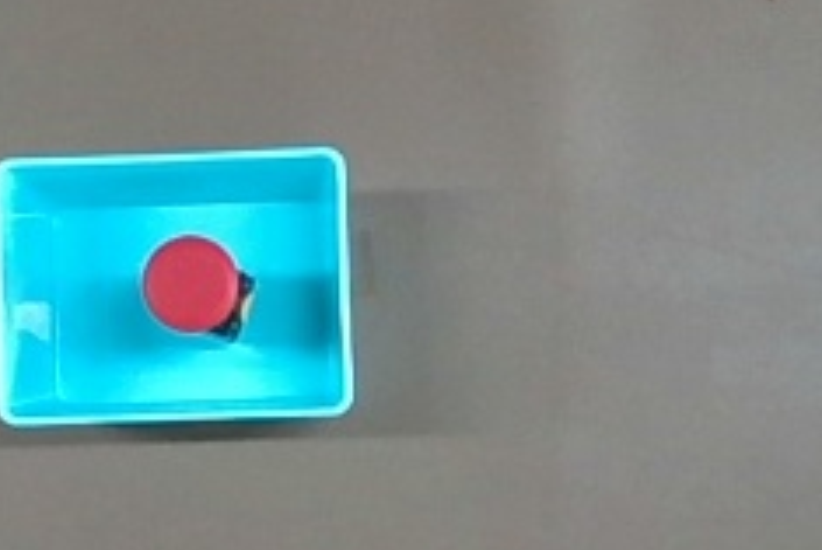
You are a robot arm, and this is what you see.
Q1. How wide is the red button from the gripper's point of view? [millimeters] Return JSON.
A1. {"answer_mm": 43}

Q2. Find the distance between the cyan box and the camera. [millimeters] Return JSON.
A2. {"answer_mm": 594}

